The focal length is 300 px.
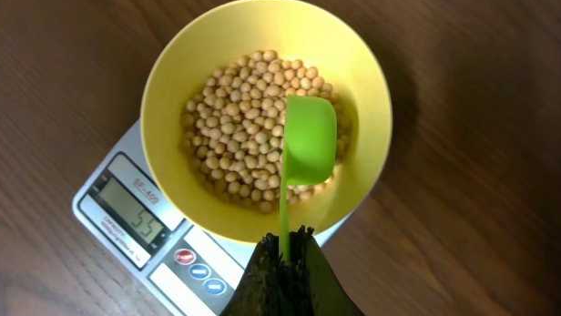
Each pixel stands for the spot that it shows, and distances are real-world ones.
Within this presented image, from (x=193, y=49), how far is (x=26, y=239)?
0.205 m

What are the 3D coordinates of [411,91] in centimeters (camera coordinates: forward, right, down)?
(22.1, 9.8, -5.0)

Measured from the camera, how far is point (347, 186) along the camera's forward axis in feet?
0.496

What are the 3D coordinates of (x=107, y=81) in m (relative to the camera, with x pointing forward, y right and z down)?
(0.230, -0.136, -0.060)

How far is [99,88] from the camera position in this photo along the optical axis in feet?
0.753

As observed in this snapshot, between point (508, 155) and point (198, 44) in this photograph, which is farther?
point (508, 155)

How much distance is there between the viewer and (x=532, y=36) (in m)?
0.221

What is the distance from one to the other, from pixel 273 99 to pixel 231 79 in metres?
0.027

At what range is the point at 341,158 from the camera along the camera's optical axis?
6.48 inches

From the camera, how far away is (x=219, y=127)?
17.1 cm

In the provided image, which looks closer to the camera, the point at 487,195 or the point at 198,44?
the point at 198,44

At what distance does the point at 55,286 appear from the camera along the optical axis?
22.1 centimetres

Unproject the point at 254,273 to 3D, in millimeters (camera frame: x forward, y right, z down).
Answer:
(76, -7, 30)

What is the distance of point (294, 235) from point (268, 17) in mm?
115

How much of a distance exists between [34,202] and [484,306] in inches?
13.57

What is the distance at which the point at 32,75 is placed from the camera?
0.762ft

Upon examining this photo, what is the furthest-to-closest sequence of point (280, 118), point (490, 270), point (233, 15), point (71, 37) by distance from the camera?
point (71, 37) > point (490, 270) > point (280, 118) > point (233, 15)

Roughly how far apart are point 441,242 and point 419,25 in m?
0.163

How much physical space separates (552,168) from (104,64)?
0.347 meters

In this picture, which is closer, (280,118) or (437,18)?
(280,118)

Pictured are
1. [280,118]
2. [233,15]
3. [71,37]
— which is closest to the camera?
[233,15]

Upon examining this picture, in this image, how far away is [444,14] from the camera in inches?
8.82

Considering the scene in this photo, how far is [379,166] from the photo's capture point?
135 millimetres
